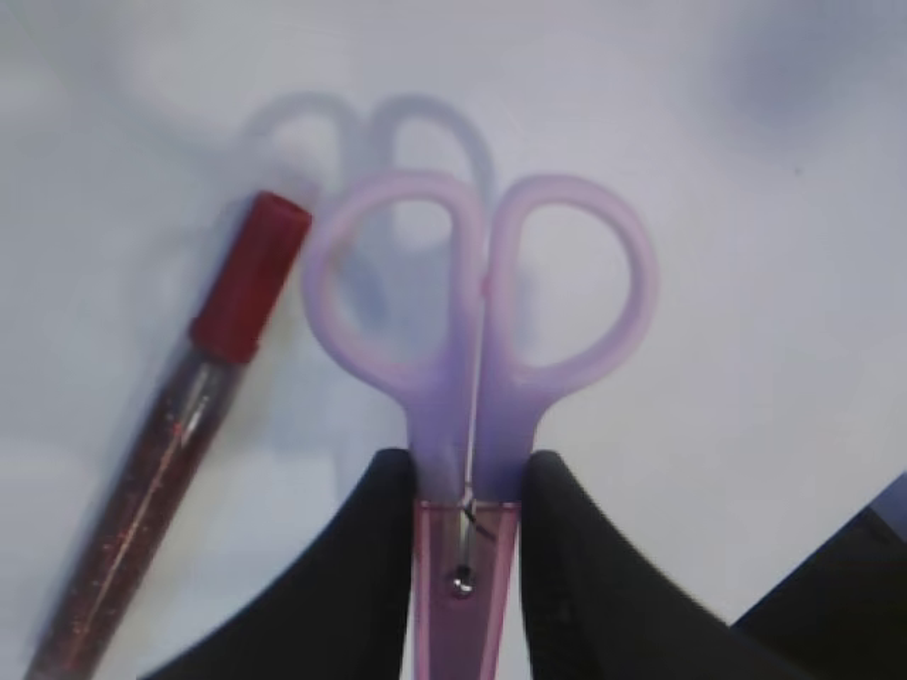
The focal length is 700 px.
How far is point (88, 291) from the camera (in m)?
0.14
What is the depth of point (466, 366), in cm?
10.7
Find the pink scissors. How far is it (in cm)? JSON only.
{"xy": [468, 506], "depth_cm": 11.5}
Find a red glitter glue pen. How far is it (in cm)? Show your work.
Position in the image: (193, 400)
Endpoints: (141, 432), (201, 461)
Size in pixels = sqrt((201 - 141)^2 + (461 - 432)^2) = 67 px
True size: about 1.4 cm
Depth = focal length * true size / size in pixels = 700 * 1.4 / 67 = 14.6 cm
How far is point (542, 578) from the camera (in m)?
0.09
